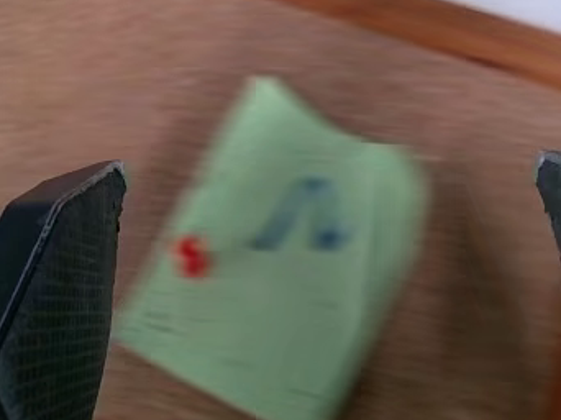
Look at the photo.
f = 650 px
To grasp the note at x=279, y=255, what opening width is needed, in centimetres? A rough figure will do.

My estimate is 6 centimetres.

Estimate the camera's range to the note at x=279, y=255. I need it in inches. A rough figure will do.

6 inches from the camera.

